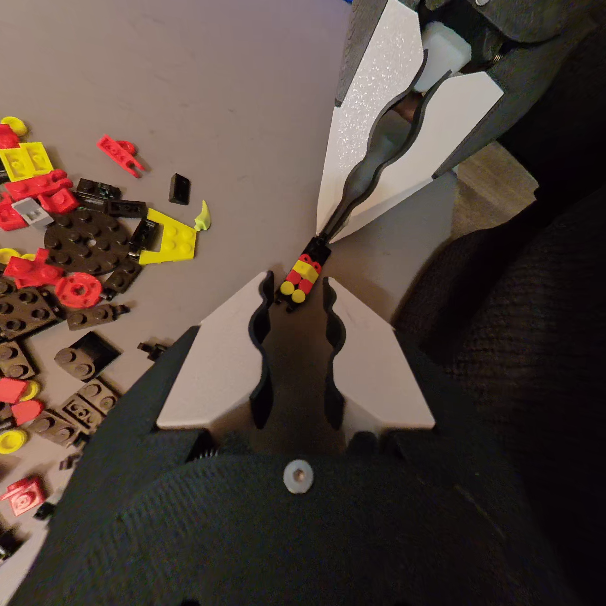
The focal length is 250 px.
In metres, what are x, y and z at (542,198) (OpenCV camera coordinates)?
(0.235, -0.103, 0.250)

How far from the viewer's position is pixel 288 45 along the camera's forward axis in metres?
0.204

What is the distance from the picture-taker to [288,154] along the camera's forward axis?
0.591 ft

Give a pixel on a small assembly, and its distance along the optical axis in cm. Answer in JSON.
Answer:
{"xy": [303, 279], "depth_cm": 15.1}

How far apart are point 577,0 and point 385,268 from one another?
0.136 m

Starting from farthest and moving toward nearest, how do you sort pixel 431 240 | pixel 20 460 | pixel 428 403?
pixel 431 240 > pixel 20 460 > pixel 428 403

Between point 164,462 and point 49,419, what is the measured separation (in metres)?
0.083

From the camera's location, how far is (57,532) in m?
0.046

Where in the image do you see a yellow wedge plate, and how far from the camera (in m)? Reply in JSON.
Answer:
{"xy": [171, 240], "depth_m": 0.133}

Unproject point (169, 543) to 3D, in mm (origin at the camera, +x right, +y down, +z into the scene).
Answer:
(-22, 40, 42)

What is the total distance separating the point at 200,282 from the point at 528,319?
16.8 centimetres

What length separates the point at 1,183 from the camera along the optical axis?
113mm

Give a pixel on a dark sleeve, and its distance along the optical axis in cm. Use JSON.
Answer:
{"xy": [507, 328], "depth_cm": 12.6}

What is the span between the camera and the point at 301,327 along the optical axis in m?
0.154

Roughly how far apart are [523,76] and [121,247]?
19.7 cm

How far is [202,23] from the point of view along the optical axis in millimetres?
176

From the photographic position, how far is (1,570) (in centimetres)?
8.9

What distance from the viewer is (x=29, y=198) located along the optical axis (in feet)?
0.362

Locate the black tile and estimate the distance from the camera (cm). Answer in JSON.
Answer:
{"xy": [179, 187], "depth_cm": 14.2}

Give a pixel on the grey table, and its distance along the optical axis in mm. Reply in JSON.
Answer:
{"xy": [230, 97], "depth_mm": 172}

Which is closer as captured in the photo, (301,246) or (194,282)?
(194,282)

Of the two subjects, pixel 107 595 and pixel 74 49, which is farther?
pixel 74 49
